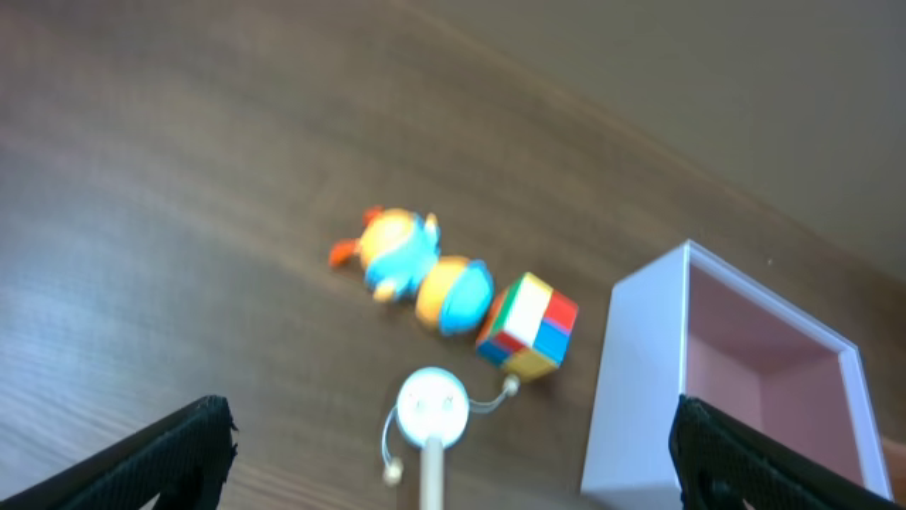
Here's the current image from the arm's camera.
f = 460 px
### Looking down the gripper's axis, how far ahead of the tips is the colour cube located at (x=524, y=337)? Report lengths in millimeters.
187 mm

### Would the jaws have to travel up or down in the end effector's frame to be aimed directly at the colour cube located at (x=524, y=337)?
Down

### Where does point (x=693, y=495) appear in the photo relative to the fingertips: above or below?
Below

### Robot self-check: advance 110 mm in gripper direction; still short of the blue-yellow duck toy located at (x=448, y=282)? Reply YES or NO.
YES

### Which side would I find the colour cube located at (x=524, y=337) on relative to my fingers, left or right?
Right

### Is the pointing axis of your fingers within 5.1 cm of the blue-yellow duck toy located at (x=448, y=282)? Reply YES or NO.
NO

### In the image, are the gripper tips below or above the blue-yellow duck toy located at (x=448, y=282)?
Below

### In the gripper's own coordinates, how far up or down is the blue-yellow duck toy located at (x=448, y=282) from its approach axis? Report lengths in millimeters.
84 mm down

